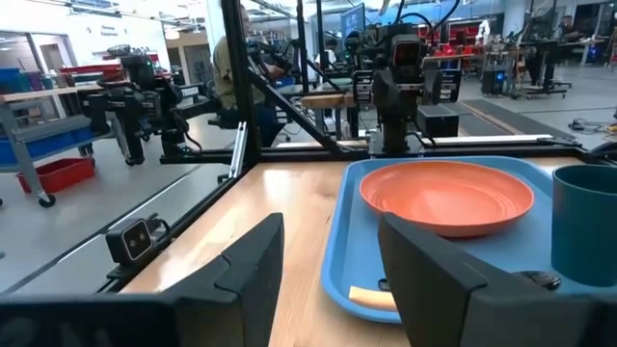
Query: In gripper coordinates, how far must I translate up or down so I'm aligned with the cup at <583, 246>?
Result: down: 118 mm
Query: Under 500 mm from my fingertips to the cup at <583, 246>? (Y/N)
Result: Y
